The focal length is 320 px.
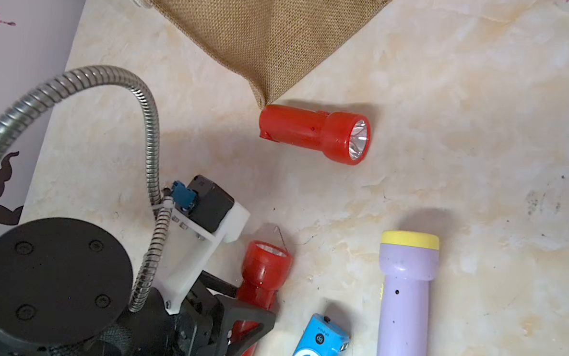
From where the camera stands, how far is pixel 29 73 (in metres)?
0.736

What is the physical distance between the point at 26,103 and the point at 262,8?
8.83 inches

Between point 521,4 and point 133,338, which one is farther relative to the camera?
point 521,4

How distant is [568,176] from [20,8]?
0.941 metres

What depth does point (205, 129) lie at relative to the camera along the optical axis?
0.458m

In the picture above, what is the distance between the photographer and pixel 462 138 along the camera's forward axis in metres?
0.275

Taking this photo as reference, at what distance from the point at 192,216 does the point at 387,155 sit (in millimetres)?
185

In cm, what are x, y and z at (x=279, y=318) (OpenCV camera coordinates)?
(-0.4, 13.4, 32.2)

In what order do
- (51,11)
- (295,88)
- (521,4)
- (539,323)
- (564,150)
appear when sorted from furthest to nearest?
(51,11) > (295,88) > (521,4) > (564,150) > (539,323)

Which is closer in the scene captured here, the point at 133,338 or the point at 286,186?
the point at 133,338

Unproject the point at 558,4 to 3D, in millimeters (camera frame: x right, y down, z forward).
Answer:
(234, -138, 259)

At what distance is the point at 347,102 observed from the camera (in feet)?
1.149

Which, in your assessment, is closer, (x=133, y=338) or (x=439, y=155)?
(x=133, y=338)

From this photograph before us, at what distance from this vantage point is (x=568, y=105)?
238mm

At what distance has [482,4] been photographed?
299 millimetres

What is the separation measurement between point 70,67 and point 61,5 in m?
0.159

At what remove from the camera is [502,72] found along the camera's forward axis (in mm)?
272

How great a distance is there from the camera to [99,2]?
2.402 ft

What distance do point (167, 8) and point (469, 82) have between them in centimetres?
27.1

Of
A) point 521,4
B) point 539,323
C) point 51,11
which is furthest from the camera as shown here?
point 51,11

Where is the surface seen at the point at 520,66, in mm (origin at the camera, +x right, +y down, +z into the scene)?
(206, -90, 266)

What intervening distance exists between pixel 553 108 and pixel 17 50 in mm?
900

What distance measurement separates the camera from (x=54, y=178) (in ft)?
2.081
